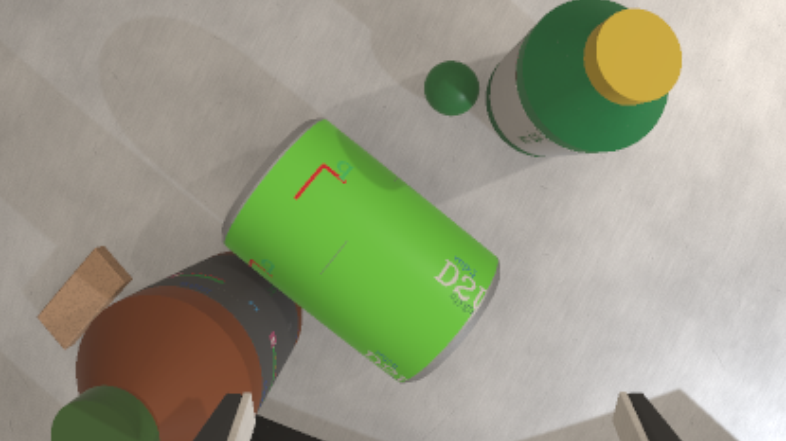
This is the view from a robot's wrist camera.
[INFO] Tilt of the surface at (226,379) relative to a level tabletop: 58°
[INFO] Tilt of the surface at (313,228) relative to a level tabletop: 0°
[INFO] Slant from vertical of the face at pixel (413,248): 60°
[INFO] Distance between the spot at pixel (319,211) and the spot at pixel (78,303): 6.5in
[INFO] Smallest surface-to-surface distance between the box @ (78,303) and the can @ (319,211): 2.9in
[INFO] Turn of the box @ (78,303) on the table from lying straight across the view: 43°
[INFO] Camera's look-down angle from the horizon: 85°
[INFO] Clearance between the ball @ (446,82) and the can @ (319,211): 1.6in
